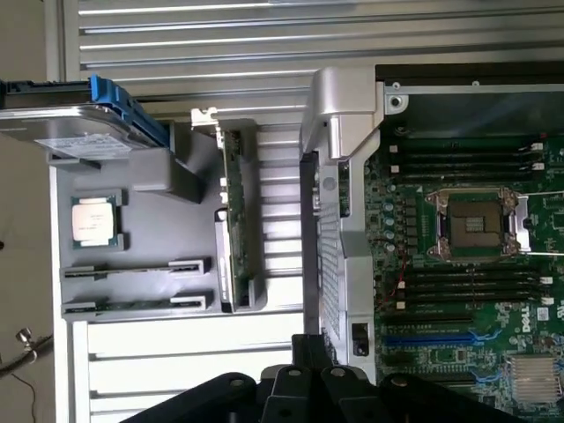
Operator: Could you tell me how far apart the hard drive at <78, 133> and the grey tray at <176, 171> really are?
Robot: 86 millimeters.
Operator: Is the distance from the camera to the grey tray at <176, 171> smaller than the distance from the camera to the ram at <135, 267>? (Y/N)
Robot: Y.
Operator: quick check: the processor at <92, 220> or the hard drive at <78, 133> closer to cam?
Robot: The hard drive.
